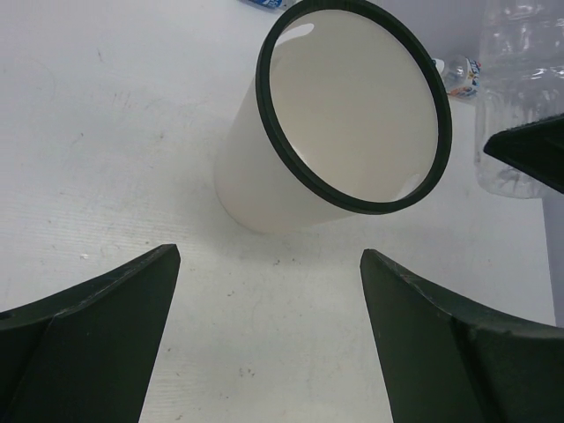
From the viewpoint of this photo, the point at x=175, y=171 is 46.6 centimetres away.
Relative to the camera, the point at x=171, y=227 sits at a depth of 44.9 centimetres.
The point at x=283, y=157 and the point at x=249, y=149 differ in depth, and the closer of them is the point at x=283, y=157.
Of the point at x=518, y=305 and the point at x=331, y=285, the camera is farther from the point at x=518, y=305.
In the real scene, the point at x=331, y=285 and the point at x=518, y=305 are separated by 43.1 centimetres, point to point.
The photo places the point at x=23, y=299 at a depth of 37.3 centimetres.
